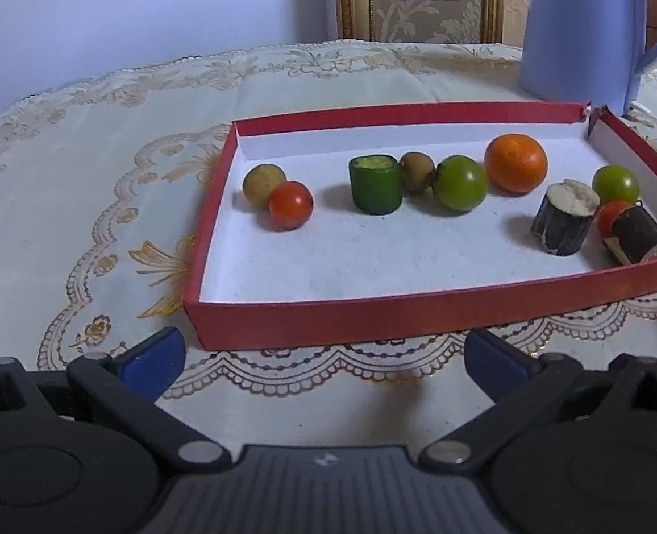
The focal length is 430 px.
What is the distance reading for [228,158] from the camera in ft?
0.90

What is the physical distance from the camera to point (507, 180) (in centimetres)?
25.6

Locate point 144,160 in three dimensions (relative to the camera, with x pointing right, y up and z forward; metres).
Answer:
(-0.161, 0.090, 0.337)

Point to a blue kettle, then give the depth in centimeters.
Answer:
[593,11], 30.8 centimeters

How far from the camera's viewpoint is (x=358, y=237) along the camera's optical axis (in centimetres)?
24.2

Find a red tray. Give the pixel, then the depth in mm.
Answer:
(451, 309), 173 mm

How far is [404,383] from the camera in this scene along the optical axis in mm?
173

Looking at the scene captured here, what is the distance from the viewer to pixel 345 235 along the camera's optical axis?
243mm

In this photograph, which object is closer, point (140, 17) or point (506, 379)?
point (506, 379)

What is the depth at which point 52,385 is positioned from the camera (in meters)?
0.08

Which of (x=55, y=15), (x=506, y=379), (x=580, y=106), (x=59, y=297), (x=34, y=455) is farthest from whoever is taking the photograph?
(x=55, y=15)

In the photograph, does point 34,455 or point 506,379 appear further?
point 506,379

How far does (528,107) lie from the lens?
1.002 feet

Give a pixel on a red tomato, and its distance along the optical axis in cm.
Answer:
(289, 205), 24.0 cm

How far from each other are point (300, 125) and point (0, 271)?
0.25 meters

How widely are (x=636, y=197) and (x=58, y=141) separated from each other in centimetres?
54.7

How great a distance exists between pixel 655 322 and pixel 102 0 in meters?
1.02

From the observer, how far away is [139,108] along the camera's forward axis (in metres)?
0.43

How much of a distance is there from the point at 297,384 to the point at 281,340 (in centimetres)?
2.0

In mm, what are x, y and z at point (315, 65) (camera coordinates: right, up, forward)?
(-16, 256, 497)
